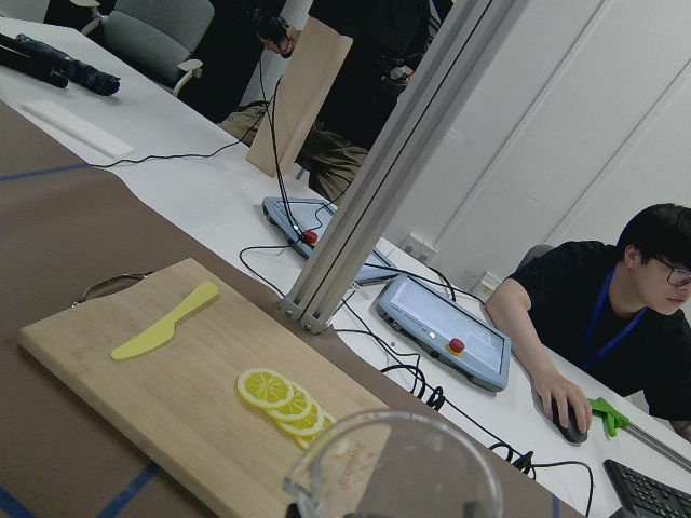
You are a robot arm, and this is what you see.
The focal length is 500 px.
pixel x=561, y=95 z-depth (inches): 86.1
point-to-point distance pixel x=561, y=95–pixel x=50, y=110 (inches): 78.1
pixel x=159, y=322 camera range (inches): 20.5
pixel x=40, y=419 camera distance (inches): 15.8
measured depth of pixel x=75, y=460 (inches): 15.3
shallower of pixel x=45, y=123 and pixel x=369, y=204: pixel x=369, y=204
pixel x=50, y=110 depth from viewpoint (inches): 40.0
